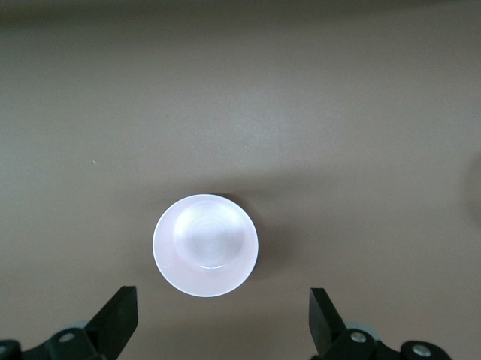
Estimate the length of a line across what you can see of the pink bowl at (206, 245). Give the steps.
Actual size ~ 12.0 cm
Edge pixels: (189, 196), (221, 294)
Size in the image = sqrt((221 - 189)**2 + (294 - 196)**2) = 103 px
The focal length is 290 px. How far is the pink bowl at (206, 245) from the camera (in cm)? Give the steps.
Distance = focal length * actual size / size in the image = 290 * 12.0 / 103 = 33.8 cm
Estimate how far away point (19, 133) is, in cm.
36.2
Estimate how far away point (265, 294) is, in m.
0.377
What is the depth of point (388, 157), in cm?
36.2
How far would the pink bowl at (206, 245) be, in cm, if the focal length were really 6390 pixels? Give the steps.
Distance = focal length * actual size / size in the image = 6390 * 12.0 / 103 = 744.5 cm
